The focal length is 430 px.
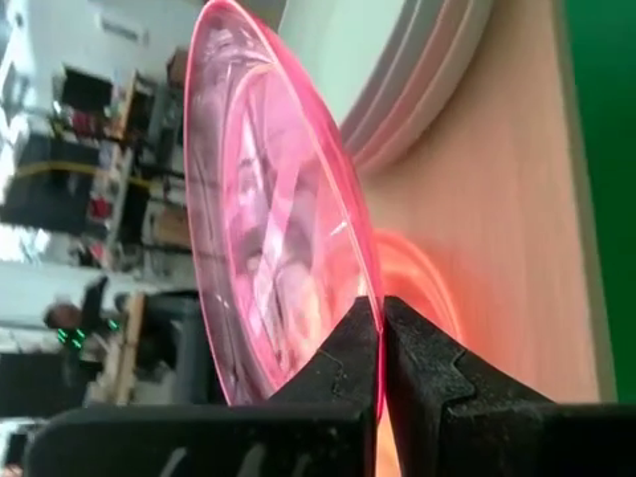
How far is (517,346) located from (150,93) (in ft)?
13.036

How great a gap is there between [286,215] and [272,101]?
0.040 meters

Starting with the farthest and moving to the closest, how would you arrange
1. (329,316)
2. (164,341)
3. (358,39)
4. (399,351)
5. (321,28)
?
1. (164,341)
2. (321,28)
3. (358,39)
4. (329,316)
5. (399,351)

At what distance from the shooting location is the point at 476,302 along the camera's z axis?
0.179m

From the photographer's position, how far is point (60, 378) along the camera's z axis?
7.015ft

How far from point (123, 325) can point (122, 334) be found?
0.051 metres

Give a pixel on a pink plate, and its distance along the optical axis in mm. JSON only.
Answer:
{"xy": [265, 227], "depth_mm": 163}

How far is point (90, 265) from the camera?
339.5 centimetres

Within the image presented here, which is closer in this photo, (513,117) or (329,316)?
(329,316)

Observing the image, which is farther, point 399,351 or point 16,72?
point 16,72

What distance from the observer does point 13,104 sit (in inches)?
133.16

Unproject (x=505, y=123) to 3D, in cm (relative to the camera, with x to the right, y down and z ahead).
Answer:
(8.2, -5.0, 18.2)

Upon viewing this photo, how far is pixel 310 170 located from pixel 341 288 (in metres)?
0.039

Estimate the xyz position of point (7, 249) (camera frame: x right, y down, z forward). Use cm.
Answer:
(-223.2, 8.2, 320.6)

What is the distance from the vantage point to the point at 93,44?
3798 mm

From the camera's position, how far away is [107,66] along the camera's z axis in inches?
150.90

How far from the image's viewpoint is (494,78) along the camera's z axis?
19.2cm

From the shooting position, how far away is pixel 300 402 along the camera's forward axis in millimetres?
59
